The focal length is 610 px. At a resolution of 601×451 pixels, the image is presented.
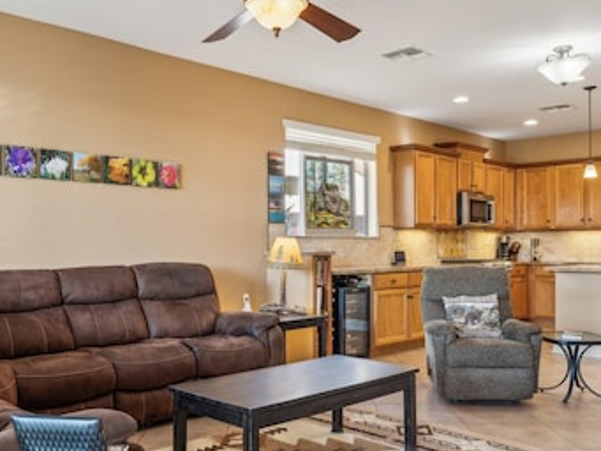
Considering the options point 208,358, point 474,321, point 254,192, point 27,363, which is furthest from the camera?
point 254,192

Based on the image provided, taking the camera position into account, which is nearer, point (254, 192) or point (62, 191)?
point (62, 191)

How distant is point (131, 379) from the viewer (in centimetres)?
372

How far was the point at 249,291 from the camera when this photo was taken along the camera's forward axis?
5.81 meters

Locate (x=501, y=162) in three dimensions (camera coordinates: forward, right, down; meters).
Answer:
(9.39, 3.03, -0.94)

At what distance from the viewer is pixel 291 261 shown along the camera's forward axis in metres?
5.47

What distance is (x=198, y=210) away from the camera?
5408mm

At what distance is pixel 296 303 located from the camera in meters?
5.80

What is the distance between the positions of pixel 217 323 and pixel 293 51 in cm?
236

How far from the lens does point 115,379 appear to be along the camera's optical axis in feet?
12.0

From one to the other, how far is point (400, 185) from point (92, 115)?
13.4ft

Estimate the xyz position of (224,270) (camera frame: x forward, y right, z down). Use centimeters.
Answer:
(560, -71, 42)

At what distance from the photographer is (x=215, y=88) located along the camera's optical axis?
5.61 meters

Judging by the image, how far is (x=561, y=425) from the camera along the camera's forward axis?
160 inches

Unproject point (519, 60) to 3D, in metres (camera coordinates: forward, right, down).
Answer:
(5.58, 1.94, -1.47)

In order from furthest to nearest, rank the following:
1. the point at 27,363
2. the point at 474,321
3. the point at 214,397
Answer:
the point at 474,321 > the point at 27,363 > the point at 214,397

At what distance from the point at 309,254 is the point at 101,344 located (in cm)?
239

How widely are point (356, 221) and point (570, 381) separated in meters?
3.23

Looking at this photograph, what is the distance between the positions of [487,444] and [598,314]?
11.5 ft

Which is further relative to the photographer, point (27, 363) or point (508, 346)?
point (508, 346)

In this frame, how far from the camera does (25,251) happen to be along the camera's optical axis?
4.30m

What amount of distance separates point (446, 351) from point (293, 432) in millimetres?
1408

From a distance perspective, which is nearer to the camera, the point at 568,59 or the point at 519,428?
the point at 519,428
